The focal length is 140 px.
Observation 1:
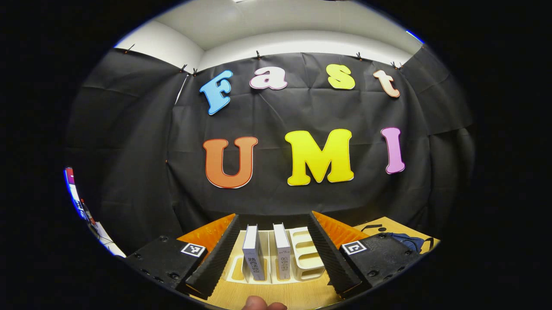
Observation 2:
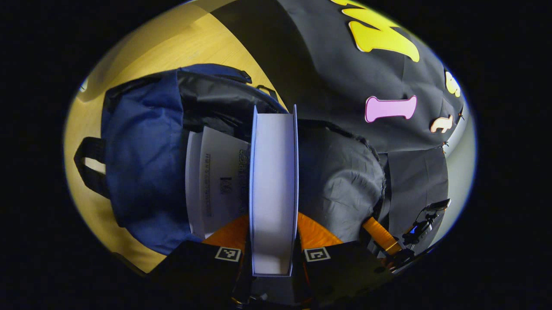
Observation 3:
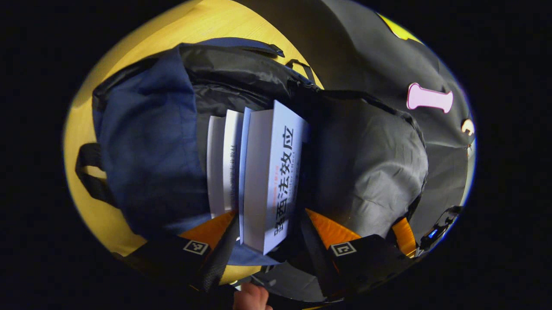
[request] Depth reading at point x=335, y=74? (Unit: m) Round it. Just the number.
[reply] 0.37
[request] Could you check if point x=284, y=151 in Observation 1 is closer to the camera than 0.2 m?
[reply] Nope.
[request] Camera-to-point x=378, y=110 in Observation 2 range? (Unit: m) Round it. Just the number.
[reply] 0.43
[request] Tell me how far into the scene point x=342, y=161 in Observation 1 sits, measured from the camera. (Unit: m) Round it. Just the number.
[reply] 0.31
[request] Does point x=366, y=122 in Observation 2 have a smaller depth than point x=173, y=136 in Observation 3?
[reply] Nope.
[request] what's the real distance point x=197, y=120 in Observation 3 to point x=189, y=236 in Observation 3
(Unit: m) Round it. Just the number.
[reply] 0.13
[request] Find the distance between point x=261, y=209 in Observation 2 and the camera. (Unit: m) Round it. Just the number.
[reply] 0.10
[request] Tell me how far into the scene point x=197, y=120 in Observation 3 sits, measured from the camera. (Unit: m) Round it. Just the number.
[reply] 0.14
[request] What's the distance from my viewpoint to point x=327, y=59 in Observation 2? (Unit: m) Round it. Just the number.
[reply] 0.30
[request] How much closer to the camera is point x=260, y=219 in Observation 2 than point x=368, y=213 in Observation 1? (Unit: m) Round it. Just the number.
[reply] 0.20
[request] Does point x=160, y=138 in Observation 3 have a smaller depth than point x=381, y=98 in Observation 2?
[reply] Yep.
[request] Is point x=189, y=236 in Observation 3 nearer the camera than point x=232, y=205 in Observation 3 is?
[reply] Yep.
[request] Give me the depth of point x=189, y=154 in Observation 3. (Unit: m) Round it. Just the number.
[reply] 0.13
